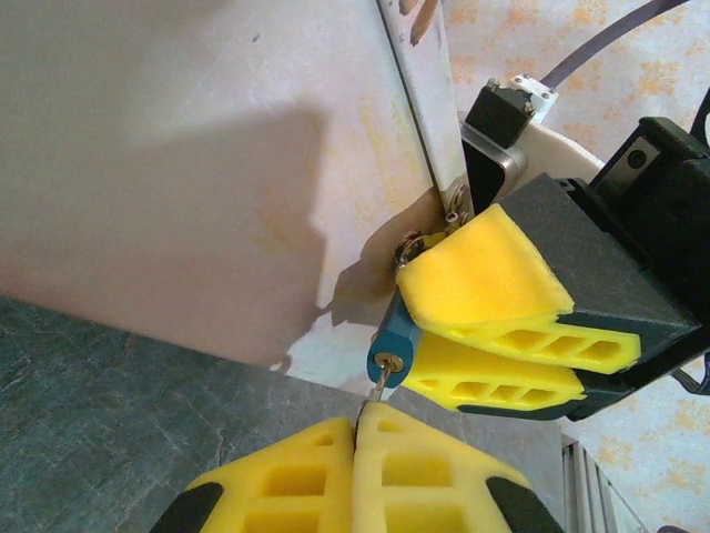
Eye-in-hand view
depth reading for the small dark bluish padlock at <389, 340> (centimeters): 10.4
Euclidean the small dark bluish padlock at <389, 340>–point <681, 109> (centimeters): 71.8
point <440, 289> camera distance (centimeters): 10.3
spatial distance point <190, 147> to the key at <378, 386> (centimeters): 6.7
